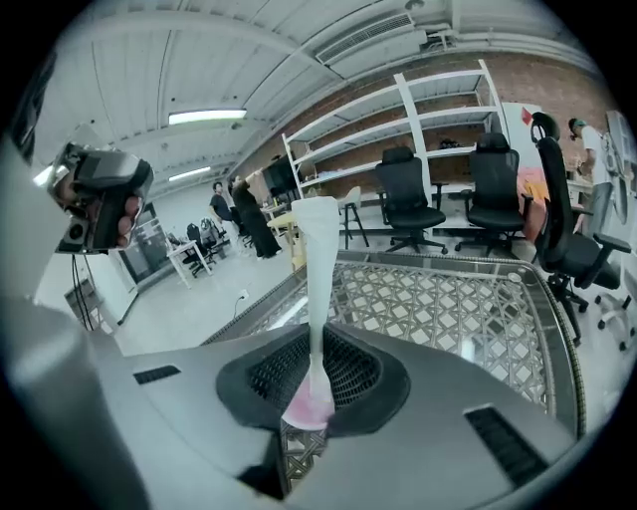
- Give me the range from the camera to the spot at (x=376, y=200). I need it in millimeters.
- I'd estimate 2395 mm.
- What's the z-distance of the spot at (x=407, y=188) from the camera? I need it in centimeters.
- It's 138.5 cm away.
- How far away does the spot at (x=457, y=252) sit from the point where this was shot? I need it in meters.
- The spot at (x=457, y=252) sits about 1.184 m away.
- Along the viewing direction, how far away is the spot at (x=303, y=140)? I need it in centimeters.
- Its depth is about 244.3 cm.
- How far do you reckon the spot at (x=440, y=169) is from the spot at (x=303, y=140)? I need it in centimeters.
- Estimated: 233.9 cm.
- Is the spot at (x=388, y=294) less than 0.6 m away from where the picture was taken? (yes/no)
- yes
